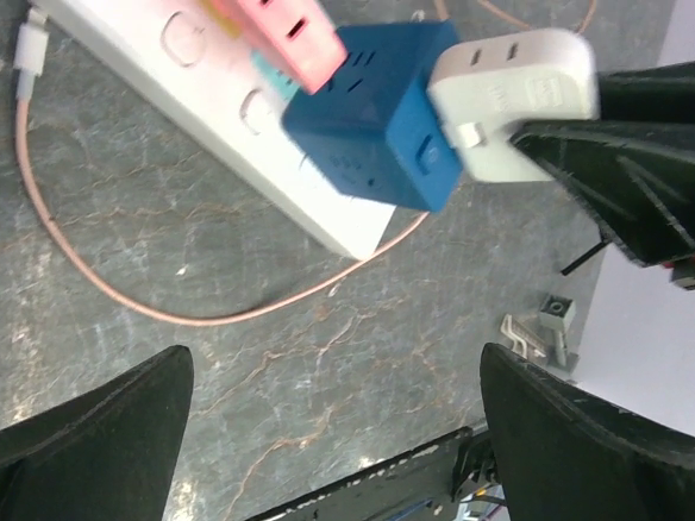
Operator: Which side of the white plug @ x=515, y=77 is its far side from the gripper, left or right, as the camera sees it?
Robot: right
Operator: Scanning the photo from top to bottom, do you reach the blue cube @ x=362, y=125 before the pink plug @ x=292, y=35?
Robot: no
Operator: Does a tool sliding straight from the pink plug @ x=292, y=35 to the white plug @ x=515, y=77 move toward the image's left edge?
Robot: no
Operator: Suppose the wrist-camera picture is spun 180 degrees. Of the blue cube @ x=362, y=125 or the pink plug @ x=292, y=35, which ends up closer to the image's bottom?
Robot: the pink plug
